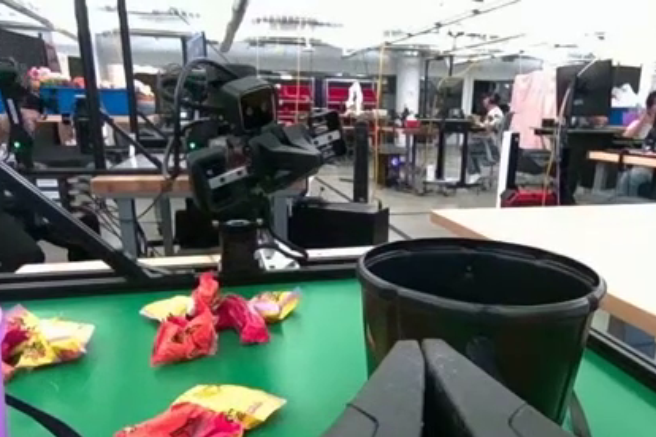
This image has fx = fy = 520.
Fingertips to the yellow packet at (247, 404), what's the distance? 33.2 centimetres
